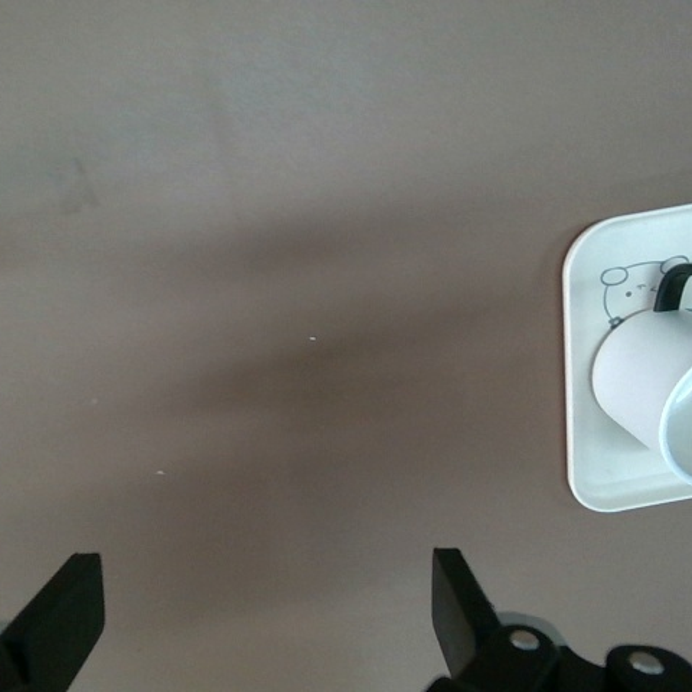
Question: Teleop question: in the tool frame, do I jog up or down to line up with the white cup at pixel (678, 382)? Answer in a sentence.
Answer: In the end effector's frame, the vertical direction toward the white cup at pixel (678, 382) is up.

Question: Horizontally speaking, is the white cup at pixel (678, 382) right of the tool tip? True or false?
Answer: True.

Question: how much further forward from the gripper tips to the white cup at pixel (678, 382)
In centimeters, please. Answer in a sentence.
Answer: Along the gripper's pointing direction, the white cup at pixel (678, 382) lies ahead of the fingertips by 14.3cm.

